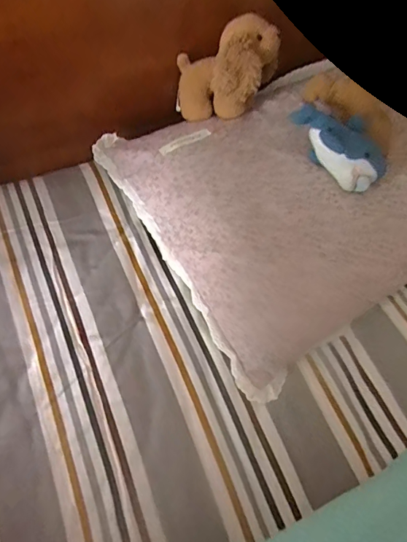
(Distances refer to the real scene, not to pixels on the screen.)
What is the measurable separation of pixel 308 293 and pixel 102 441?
32.2 centimetres

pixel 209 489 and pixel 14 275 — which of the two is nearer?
pixel 209 489

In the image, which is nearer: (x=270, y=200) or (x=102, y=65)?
(x=270, y=200)

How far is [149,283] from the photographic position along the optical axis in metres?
0.621

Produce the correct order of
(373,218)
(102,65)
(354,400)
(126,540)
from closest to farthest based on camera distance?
(126,540) → (354,400) → (373,218) → (102,65)

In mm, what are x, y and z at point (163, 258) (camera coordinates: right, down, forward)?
(-61, -20, 631)

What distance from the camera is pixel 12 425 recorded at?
50.0 centimetres

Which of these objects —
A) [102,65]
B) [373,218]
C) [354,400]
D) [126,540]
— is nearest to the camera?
[126,540]

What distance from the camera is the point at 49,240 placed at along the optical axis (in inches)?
25.53

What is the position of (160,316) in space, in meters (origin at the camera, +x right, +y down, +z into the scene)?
(-0.062, 0.066, 0.596)

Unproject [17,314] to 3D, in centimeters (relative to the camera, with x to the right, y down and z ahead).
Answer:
(-26.3, 6.2, 58.2)

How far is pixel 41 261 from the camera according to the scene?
62.9 cm

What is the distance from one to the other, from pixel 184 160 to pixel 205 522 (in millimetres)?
479

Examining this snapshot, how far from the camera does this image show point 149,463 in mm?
491

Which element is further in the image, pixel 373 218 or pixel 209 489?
pixel 373 218

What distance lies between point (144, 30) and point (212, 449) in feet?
2.121

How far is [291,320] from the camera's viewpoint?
20.97 inches

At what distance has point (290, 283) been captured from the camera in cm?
54.7

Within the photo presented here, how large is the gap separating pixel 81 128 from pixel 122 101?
87 millimetres

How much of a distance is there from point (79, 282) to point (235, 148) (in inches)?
12.44

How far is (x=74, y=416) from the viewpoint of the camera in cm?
51.8

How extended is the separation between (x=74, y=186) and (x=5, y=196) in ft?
0.365

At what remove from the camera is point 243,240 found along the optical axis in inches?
22.64
